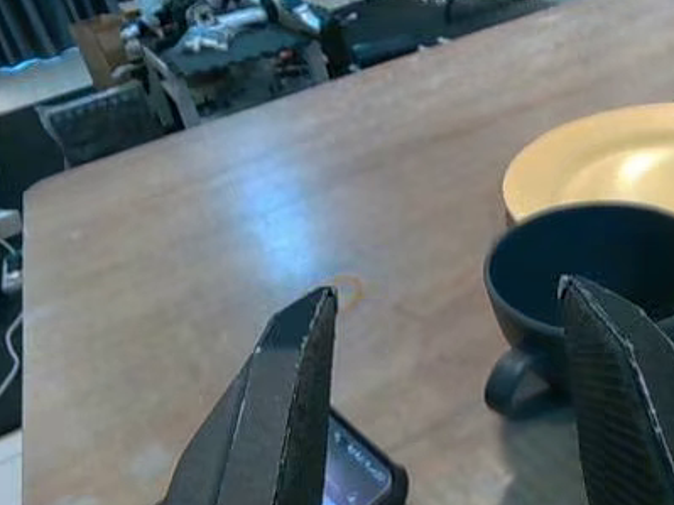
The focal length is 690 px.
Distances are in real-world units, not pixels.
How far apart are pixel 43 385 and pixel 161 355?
0.07m

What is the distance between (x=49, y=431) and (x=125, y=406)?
41mm

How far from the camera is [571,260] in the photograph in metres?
0.32

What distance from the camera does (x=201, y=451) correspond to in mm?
76

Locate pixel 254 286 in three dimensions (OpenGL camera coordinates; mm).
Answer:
(-53, -22, -452)

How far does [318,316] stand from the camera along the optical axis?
0.10m

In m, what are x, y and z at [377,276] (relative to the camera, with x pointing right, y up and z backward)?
(0.026, -0.014, -0.426)

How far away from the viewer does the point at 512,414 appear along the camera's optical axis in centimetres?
30.8

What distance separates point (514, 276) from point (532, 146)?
20.6 cm

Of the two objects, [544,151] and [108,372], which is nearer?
[108,372]

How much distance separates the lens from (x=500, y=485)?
0.920ft

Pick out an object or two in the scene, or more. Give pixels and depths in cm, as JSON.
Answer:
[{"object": "cup", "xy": [629, 249], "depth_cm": 31.0}, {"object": "phone", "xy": [352, 482], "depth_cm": 28.0}]

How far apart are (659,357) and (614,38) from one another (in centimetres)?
71.2

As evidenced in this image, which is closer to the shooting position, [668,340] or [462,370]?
[668,340]

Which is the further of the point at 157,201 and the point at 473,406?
the point at 157,201

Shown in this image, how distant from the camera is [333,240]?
18.78 inches

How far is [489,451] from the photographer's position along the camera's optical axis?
29.5cm

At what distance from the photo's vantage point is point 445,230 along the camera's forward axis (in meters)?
0.45
